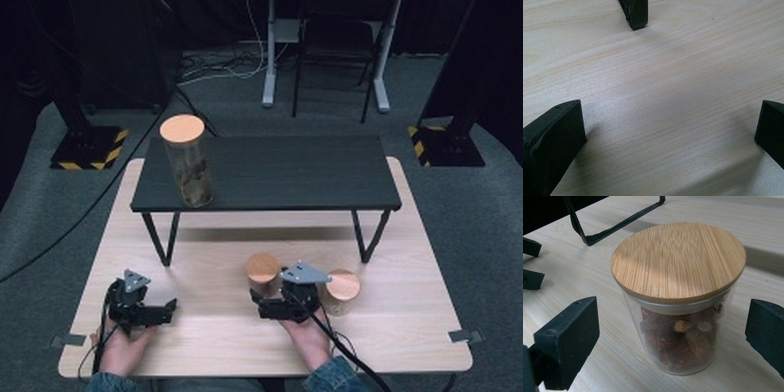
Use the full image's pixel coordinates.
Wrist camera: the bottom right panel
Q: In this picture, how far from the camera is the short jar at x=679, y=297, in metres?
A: It's about 0.068 metres away.
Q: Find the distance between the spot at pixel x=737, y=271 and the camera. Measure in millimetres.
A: Around 74 millimetres.
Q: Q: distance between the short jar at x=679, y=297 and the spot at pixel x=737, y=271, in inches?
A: Roughly 1.1 inches in a straight line.
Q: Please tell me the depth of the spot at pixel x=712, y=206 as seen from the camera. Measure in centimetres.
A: Roughly 33.8 centimetres.
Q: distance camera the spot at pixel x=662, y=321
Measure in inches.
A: The spot at pixel x=662, y=321 sits about 3.4 inches away.
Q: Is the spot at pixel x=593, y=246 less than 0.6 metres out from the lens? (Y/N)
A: Y.
